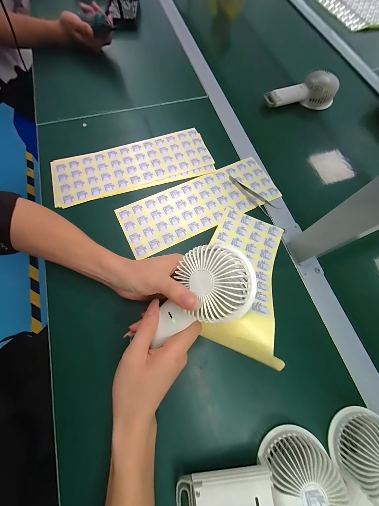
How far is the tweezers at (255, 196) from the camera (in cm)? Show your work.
Edges: (229, 176), (278, 209)
Actual span across the line of sight: about 11.3 cm
Span in the image = sqrt((278 - 229)^2 + (209 - 176)^2) = 59 px
Focal length: about 190 px
Depth = focal length * actual span / span in the image = 190 * 11.3 / 59 = 36.4 cm
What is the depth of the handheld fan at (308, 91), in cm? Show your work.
Edges: (269, 107), (337, 76)
Actual span across the line of sight: about 18.3 cm
Span in the image = sqrt((337 - 269)^2 + (107 - 76)^2) = 75 px
Depth = focal length * actual span / span in the image = 190 * 18.3 / 75 = 46.4 cm
